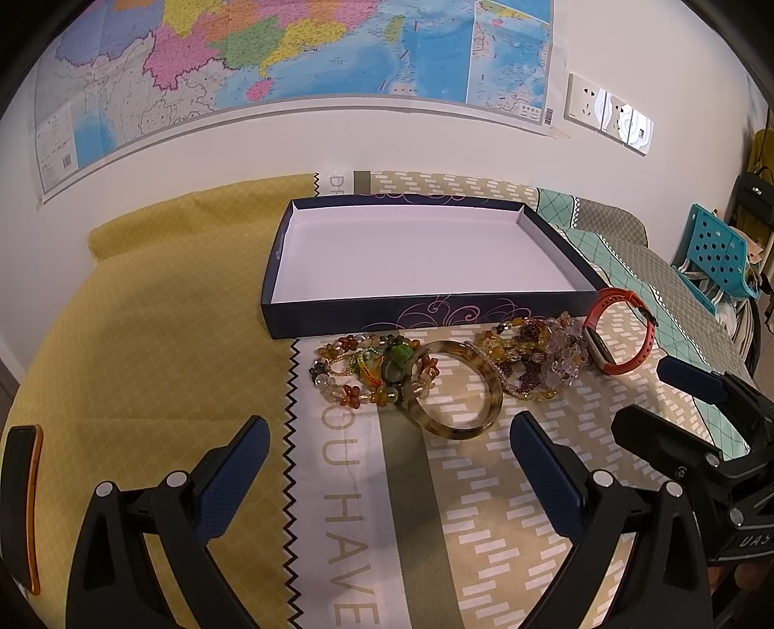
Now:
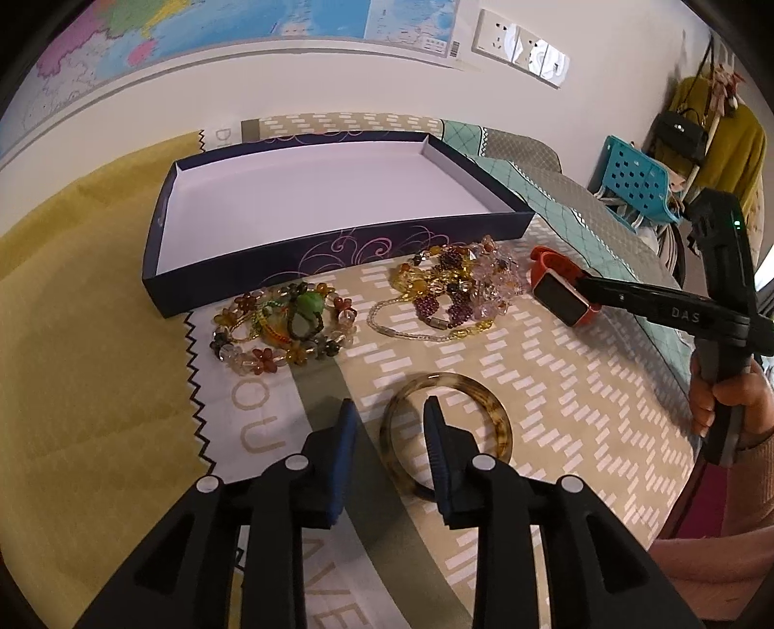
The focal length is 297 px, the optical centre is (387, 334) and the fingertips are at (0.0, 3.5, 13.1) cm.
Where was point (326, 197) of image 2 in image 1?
[428, 258]
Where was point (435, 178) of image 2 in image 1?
[527, 250]
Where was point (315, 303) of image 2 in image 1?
[407, 355]
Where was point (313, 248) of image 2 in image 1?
[411, 307]
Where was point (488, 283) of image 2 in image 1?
[558, 357]
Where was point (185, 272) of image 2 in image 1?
[298, 306]
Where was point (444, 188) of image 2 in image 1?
[534, 262]
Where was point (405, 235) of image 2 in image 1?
[492, 306]
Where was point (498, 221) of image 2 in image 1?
[577, 299]
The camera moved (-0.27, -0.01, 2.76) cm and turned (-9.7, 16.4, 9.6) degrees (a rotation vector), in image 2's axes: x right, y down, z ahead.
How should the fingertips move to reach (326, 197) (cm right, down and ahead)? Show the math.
Match in image 1: (428, 258)
Lens distortion: small
With the camera's turn undone = (428, 258) rotated by (9.7, -16.4, -9.6) degrees = (324, 202)
Disparity in y = 202 - 197 = 5 px, too small to triangulate
Depth by eye ~ 22.9 cm
Right of the camera ~ -5.2 cm
Down from the camera ~ -11.6 cm
From the fingertips = (right, down, depth) - fingertips = (-5.2, -11.6, 22.9) - (0.0, 3.5, 13.1) = (-5.2, -15.1, 9.8) cm
Between the fingers? no
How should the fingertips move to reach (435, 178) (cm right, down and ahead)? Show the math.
Match in image 1: (527, 250)
Lens distortion: too large to triangulate
Depth by eye ~ 29.1 cm
Right of the camera ~ 5.2 cm
Down from the camera ~ -17.1 cm
From the fingertips = (right, down, depth) - fingertips = (5.2, -17.1, 29.1) - (0.0, 3.5, 13.1) = (5.2, -20.6, 16.0) cm
Between the fingers? no
